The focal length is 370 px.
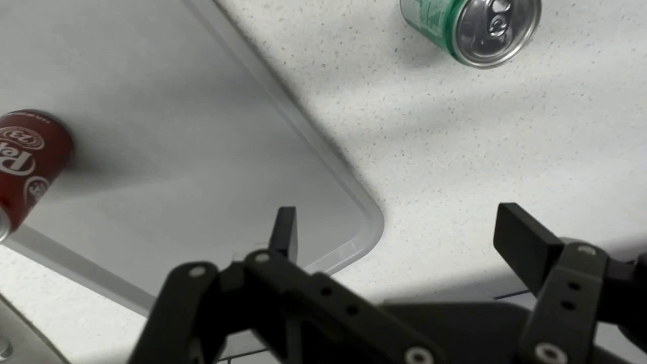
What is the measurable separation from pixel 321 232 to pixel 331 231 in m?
0.011

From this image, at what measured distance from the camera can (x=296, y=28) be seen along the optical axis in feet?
0.984

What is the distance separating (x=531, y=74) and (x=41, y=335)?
632 mm

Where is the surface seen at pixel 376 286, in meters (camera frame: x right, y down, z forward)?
(0.069, 0.150, 0.509)

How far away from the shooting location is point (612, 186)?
469 millimetres

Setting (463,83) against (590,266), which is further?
(463,83)

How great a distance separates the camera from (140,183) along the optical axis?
0.355m

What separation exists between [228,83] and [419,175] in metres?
0.223

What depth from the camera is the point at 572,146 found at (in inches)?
16.52

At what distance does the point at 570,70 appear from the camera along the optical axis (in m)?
0.363

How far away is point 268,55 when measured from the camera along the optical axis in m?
0.308

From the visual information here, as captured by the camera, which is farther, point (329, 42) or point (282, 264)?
point (329, 42)

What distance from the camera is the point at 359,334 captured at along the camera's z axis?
2.95 inches

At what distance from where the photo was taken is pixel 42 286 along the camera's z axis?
0.411 m

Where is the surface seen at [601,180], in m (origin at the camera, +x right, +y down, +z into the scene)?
(0.342, 0.003, 0.459)

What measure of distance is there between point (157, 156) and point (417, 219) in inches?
11.63

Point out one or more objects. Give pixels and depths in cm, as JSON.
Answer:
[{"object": "red can", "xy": [30, 161], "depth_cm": 26.3}, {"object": "green can", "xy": [444, 25], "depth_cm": 22.5}]

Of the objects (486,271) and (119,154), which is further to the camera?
(486,271)
